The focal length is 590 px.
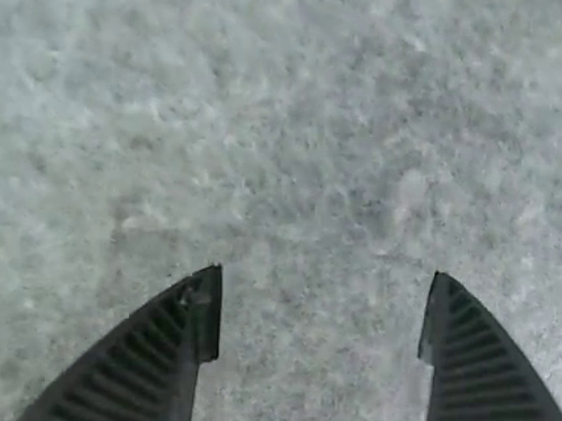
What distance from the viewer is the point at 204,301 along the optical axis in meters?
0.12

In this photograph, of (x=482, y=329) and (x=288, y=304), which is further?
(x=288, y=304)

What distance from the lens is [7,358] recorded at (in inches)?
6.22

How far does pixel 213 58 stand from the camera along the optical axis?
0.15 metres

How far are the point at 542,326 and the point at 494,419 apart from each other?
0.11 metres

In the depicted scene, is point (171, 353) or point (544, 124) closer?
point (171, 353)

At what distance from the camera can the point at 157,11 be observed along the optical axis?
0.482 feet

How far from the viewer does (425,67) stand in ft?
0.54

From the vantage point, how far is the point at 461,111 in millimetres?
168

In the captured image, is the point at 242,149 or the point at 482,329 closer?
the point at 482,329

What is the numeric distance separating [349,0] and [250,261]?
0.246 ft

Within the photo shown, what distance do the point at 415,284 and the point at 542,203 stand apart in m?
0.05

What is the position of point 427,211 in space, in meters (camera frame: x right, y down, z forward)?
(0.042, 0.000, 0.172)

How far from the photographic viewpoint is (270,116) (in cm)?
15.8

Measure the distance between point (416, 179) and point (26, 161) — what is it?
0.10 metres

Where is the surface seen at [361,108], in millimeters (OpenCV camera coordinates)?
(22, -28, 162)

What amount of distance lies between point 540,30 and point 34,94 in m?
0.14

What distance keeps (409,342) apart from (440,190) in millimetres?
47

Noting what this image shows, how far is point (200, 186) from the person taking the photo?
0.16m

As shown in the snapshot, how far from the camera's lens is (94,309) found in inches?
6.28

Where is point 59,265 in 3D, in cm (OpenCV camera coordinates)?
(-5.7, 1.4, 15.6)
